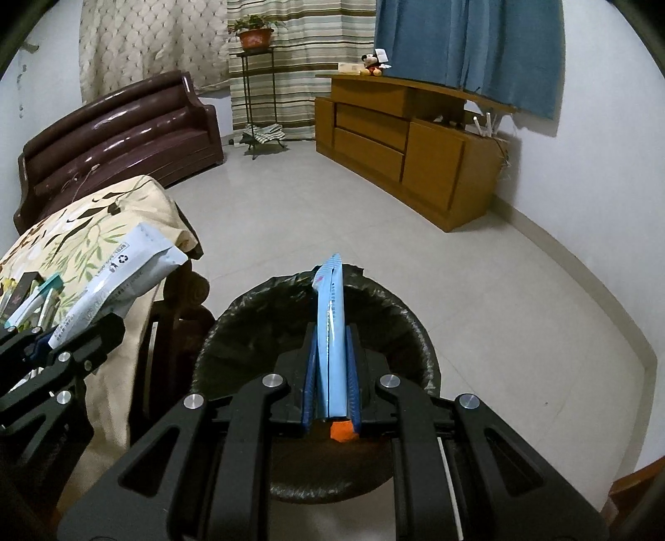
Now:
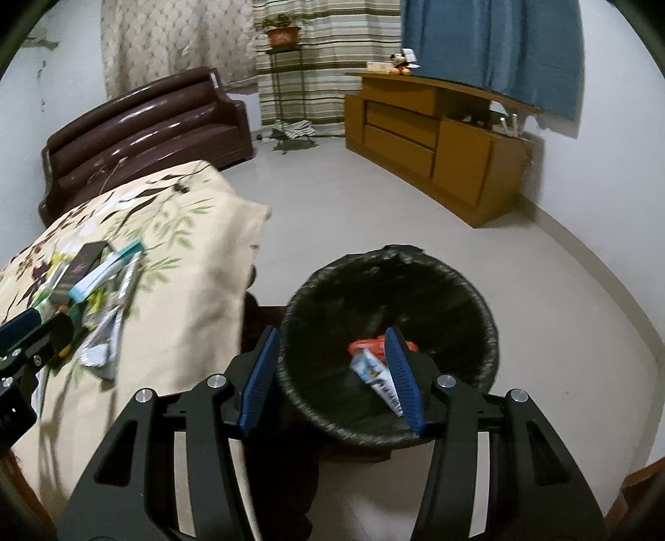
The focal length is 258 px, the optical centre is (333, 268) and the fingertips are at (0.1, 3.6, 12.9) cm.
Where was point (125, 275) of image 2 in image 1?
[41, 312]
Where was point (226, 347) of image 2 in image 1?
[120, 389]
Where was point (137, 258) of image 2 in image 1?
[51, 294]
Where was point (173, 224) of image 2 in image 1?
[88, 255]
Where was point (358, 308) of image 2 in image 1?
[289, 334]
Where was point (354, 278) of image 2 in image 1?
[281, 303]
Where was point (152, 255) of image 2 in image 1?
[67, 289]
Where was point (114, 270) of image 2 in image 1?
[37, 305]
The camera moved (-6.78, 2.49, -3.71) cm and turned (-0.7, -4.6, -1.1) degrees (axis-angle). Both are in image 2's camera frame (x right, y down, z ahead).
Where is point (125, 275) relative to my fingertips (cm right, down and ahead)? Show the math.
Same point in image 1: (41, 312)
Lens distortion: too large to triangulate
Depth by eye ≈ 16.0 cm
Right of the camera ≈ -17.0 cm
Down from the camera ≈ 0.5 cm
From the fingertips = (right, down, depth) - fingertips = (-17.0, 0.5, 16.0) - (0.1, 3.6, 12.9) = (-17.1, -3.1, 3.1) cm
Between the fingers? no
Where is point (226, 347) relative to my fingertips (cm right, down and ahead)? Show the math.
Same point in image 1: (120, 389)
Lens distortion: too large to triangulate
Depth by eye ≈ 17.1 cm
Right of the camera ≈ -7.8 cm
Down from the camera ≈ 5.8 cm
From the fingertips = (right, down, depth) - fingertips = (-7.8, 5.8, 17.1) - (0.1, 3.6, 12.9) = (-7.9, 2.2, 4.2) cm
Between the fingers? no
